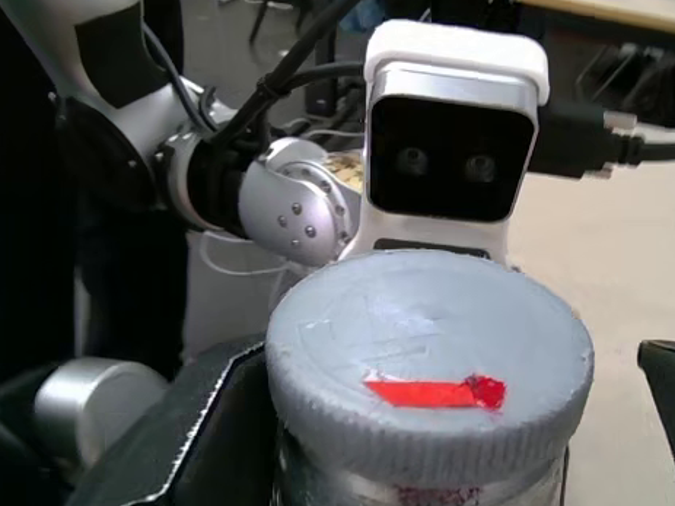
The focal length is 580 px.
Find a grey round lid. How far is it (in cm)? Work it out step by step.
Location: (400, 314)
Edge pixels: (268, 368), (592, 368)
Span in the image = 592 − 268 = 324 px
Actual span ≈ 4.5 cm
Depth = focal length × actual span / span in the image = 580 × 4.5 / 324 = 8.1 cm
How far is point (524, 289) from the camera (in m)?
0.10
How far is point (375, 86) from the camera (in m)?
0.14
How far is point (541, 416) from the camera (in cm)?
7.4
